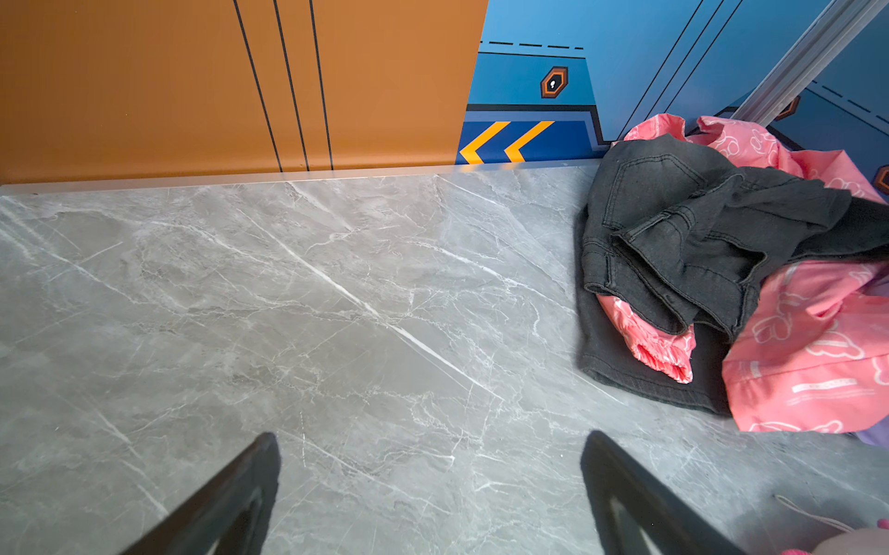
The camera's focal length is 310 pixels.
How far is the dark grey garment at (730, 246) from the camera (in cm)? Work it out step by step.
Actual size ≈ 19.3 cm
Endpoints: (707, 324), (754, 168)
Size in the image = √((754 − 707)² + (324 − 168)²) = 163 px
Depth = focal length × actual size ÷ size in the image = 310 × 19.3 ÷ 163 = 36.7 cm
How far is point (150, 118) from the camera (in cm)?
36.9
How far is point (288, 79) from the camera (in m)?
0.377
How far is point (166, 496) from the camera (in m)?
0.227
